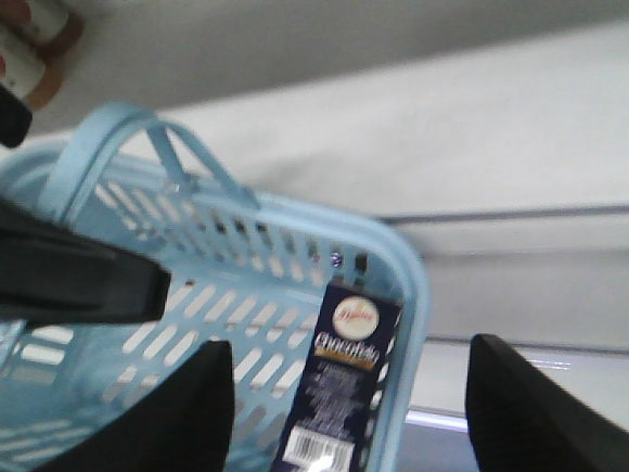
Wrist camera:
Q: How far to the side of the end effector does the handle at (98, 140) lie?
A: 92 mm left
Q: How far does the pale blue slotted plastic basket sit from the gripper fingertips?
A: about 293 mm
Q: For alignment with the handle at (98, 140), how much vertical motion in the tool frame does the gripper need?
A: 35 mm up
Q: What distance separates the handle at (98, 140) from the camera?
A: about 200 mm
